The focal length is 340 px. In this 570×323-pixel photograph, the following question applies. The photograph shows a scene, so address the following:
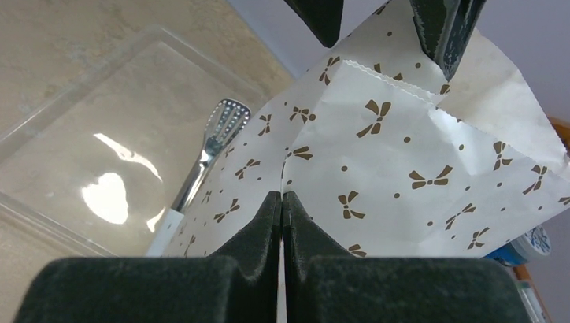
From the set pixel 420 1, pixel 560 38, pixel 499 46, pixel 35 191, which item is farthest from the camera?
pixel 499 46

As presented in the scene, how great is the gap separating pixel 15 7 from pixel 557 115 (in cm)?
78.2

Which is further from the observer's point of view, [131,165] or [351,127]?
[131,165]

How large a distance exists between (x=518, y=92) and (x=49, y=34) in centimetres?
58.5

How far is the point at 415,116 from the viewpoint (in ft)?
0.47

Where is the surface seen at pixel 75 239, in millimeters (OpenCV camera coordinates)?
(-238, 88, 382)

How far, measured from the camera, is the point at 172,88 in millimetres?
550

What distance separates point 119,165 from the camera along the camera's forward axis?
0.45 m

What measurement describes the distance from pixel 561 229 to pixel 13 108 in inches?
29.98

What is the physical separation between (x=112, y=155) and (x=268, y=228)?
0.42 m

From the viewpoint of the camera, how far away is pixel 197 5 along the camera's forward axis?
678 millimetres

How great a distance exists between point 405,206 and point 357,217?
0.95 inches

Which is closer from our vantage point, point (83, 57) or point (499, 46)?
point (499, 46)

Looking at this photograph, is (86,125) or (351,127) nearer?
(351,127)

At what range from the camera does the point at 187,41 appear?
0.61 m

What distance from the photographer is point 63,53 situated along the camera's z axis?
488mm

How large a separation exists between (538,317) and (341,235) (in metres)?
0.43

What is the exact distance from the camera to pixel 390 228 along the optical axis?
0.562 ft

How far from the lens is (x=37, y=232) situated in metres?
0.37

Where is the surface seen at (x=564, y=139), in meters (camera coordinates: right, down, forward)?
(0.368, -0.030, 0.441)

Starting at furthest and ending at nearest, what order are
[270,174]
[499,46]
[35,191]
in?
[499,46], [35,191], [270,174]

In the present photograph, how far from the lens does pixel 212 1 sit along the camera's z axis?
70.8 cm

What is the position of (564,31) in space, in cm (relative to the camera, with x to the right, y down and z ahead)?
(35.0, -16.2, 42.0)
